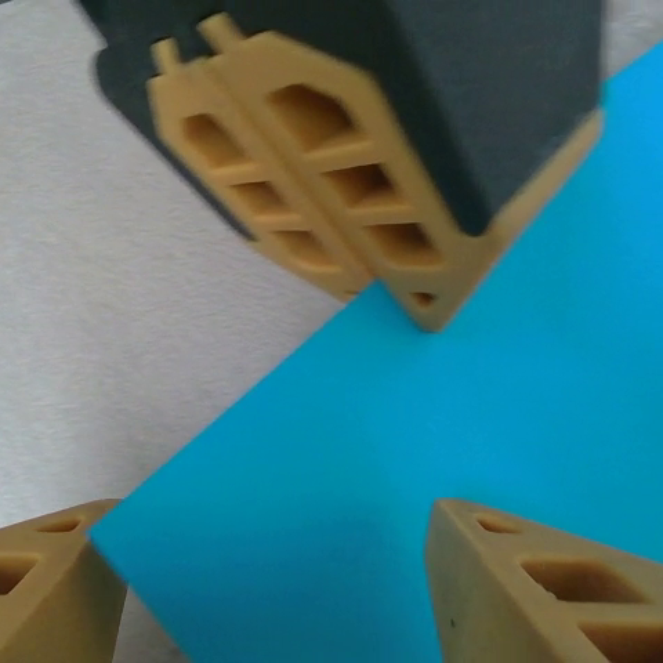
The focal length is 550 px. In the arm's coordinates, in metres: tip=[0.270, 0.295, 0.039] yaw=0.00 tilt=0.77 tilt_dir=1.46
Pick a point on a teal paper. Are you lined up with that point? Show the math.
Teal paper: at (560, 408)
Spot straight below the gripper: (279, 524)
Error right in the image ≈ 0.057 m
Error up in the image ≈ 0.022 m
Image right, in the arm's axes = (cos(yaw), sin(yaw)) = (cos(0.00), sin(0.00)) = (1.000, 0.000)
Image up, in the arm's axes = (-sin(yaw), cos(yaw)) = (0.000, 1.000)
Move = error right × image right + error up × image up = 0.057 × (1.000, 0.000) + 0.022 × (0.000, 1.000) = (0.057, 0.022) m
Goal = tip + move = (0.270, 0.295) + (0.057, 0.022) = (0.327, 0.317) m
Length of the move = √(0.057² + 0.022²) = 0.061 m
Lined up (within 0.02 m)? 0.061 ≥ 0.02, so no
